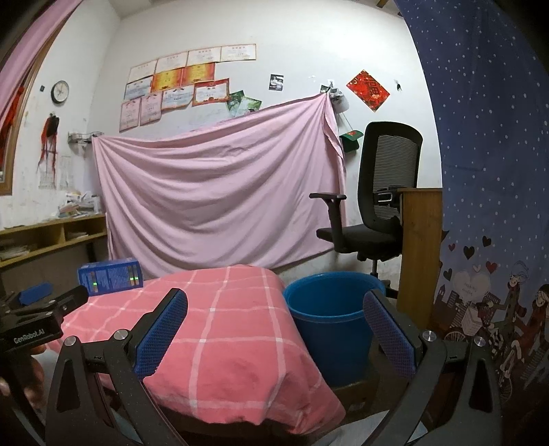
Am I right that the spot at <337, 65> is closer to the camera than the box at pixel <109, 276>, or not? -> no
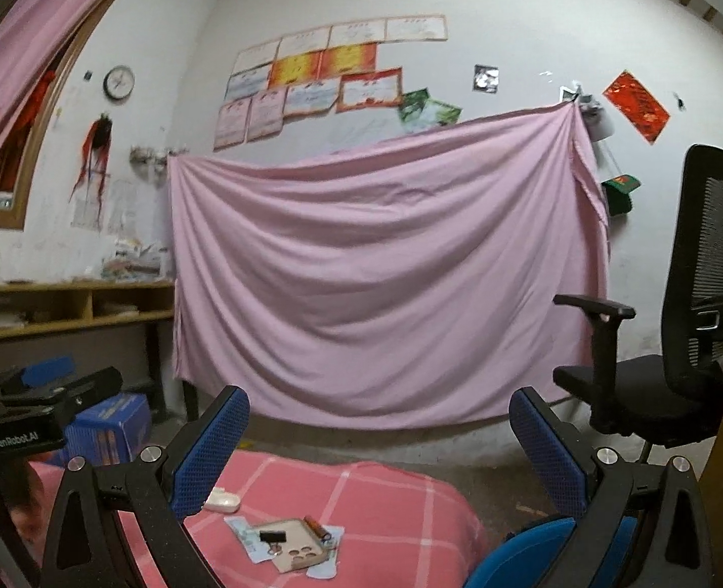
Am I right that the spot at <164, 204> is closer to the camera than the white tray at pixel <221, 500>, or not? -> no
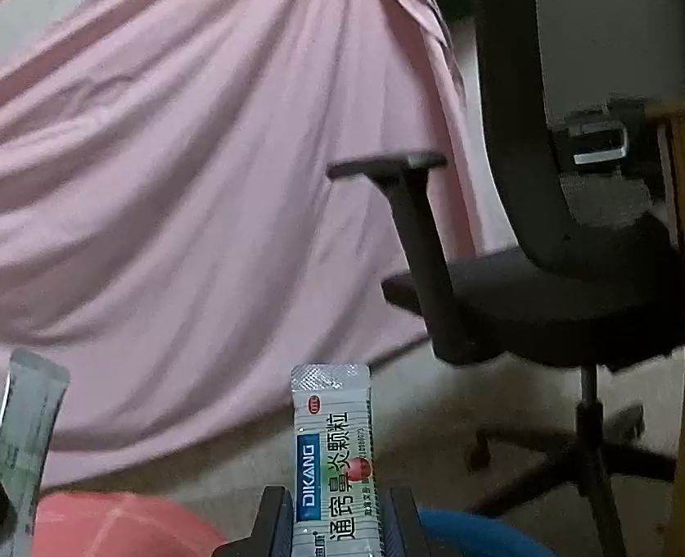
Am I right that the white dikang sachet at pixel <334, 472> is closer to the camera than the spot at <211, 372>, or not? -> yes
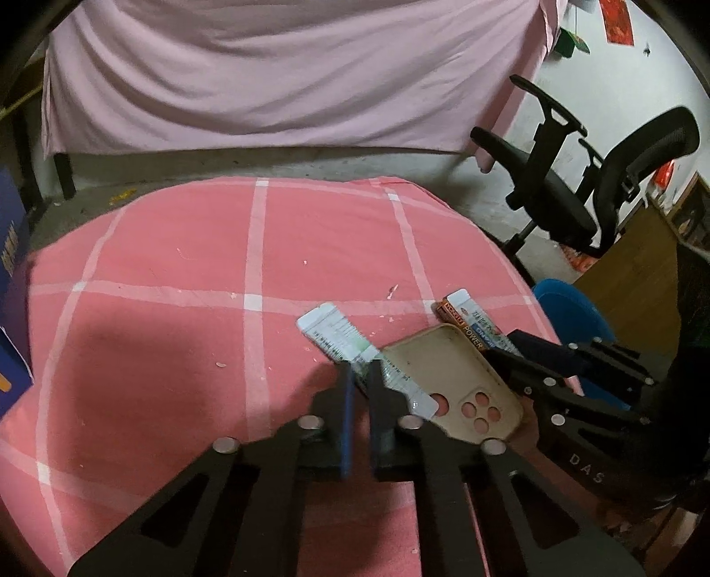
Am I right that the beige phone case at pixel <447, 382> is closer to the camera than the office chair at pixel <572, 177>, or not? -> yes
